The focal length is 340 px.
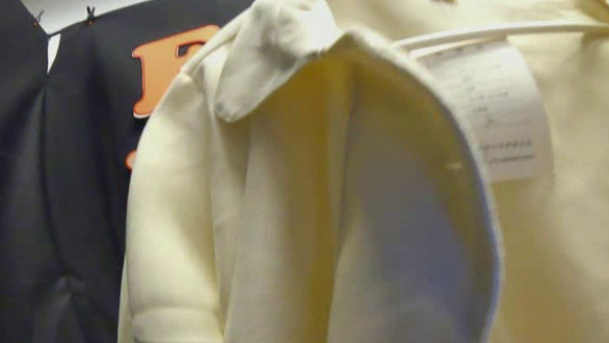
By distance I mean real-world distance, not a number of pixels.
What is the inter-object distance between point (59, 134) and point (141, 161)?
845 mm

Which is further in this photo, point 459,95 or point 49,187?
point 49,187

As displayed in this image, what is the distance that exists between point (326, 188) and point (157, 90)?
2.718 feet

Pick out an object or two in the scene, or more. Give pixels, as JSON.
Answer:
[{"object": "white hanger", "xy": [520, 30]}]

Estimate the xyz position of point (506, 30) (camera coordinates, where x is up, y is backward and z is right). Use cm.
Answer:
(8.2, -12.2, 9.3)

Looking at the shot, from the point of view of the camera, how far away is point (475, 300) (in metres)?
0.062

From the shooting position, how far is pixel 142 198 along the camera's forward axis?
0.168 m

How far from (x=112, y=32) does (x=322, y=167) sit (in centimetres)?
113.9

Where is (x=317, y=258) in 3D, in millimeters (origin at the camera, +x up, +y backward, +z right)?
(-36, -118, 5)

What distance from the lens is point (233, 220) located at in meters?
0.144

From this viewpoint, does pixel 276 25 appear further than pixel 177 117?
No

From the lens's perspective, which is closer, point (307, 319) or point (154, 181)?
point (307, 319)

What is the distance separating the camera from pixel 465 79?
129 mm

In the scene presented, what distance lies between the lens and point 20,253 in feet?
1.793

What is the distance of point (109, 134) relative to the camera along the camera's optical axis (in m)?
0.786

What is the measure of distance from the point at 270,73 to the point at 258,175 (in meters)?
0.051

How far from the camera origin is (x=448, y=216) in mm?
71

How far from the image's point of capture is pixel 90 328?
2.033 ft
